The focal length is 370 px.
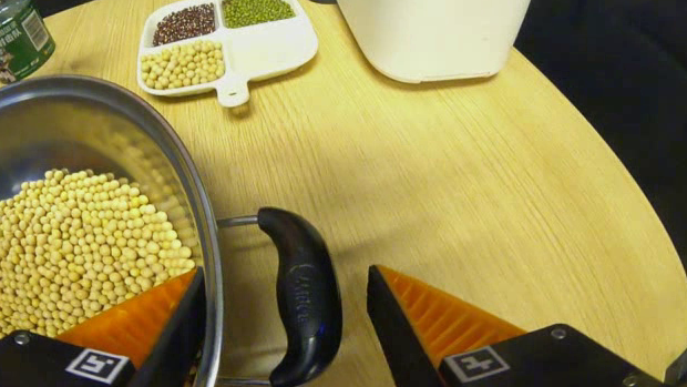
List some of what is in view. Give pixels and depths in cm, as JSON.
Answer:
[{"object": "pot", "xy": [20, 125], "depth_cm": 15.0}]

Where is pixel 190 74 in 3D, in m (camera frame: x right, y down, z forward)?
(-0.104, -0.092, 0.222)

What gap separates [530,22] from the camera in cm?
60.2

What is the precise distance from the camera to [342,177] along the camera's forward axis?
0.204 meters

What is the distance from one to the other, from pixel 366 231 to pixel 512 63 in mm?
209

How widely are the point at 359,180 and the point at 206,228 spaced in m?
0.106

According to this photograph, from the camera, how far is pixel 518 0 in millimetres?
183

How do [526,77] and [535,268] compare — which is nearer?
[535,268]

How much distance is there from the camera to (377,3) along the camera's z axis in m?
0.200

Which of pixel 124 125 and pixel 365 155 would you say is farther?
pixel 365 155

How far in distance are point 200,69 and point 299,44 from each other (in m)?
0.079

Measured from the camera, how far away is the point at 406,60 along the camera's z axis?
0.722 feet

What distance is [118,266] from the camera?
0.521 feet

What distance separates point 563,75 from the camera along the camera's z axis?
61.0 cm

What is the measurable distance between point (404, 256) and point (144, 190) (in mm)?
143

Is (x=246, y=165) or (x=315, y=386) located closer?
(x=315, y=386)

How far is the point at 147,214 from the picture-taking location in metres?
0.174

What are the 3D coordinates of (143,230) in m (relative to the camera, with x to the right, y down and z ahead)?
(-0.103, 0.024, 0.170)
